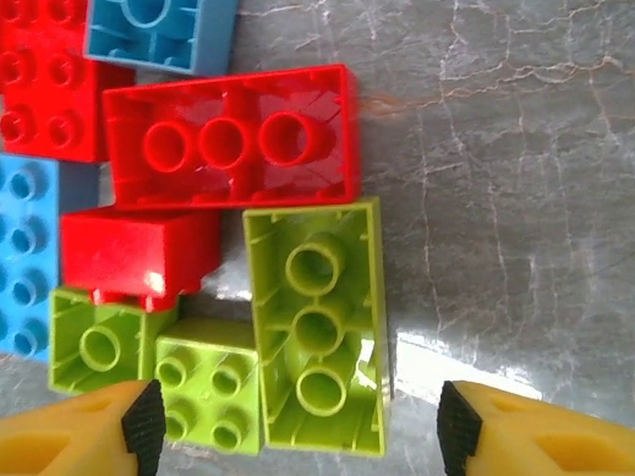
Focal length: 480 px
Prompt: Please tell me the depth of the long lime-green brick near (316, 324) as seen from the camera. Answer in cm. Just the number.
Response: 12.6

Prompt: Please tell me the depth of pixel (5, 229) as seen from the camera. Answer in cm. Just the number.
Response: 14.0

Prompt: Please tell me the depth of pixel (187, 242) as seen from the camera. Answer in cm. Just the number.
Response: 12.4

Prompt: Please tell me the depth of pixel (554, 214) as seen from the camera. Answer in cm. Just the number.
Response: 12.3

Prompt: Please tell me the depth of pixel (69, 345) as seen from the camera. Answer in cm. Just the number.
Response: 14.1

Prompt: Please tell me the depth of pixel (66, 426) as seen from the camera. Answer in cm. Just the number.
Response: 7.0

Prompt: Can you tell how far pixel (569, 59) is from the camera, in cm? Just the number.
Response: 11.5

